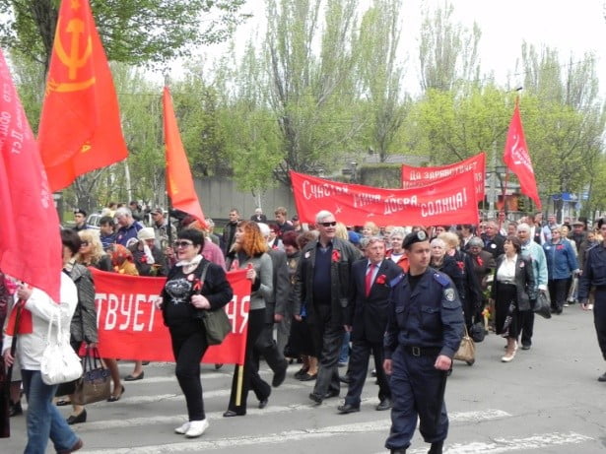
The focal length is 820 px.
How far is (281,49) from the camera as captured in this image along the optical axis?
116 ft

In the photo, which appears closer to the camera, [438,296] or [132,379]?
[438,296]

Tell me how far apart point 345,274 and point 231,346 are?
1.32m

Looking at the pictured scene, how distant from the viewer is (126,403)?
8.09 meters

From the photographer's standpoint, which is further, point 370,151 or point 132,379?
point 370,151

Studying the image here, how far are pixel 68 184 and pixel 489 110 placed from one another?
31.2 m

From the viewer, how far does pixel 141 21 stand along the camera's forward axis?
16.9 m

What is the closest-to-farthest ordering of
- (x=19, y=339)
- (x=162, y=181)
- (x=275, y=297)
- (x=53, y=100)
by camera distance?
(x=19, y=339), (x=53, y=100), (x=275, y=297), (x=162, y=181)

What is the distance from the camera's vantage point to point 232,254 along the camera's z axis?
8625mm

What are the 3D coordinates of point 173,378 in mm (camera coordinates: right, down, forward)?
(-1471, 1729, 9289)

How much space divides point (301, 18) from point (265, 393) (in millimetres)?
29342

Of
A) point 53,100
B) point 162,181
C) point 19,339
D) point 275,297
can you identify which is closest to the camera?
point 19,339

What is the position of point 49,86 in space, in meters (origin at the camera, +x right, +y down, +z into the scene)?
(-2.21, -1.23, 7.11)

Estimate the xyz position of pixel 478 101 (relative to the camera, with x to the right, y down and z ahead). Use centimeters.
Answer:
(787, -562, 3659)

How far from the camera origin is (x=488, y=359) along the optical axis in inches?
423

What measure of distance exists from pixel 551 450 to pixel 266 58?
30.5 meters

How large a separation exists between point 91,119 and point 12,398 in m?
2.68

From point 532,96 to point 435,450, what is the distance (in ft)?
122

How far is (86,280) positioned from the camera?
22.1 feet

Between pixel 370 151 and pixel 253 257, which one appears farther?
pixel 370 151

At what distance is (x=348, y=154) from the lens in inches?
1583

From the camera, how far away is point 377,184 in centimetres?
4369

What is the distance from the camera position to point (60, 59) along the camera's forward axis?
730cm
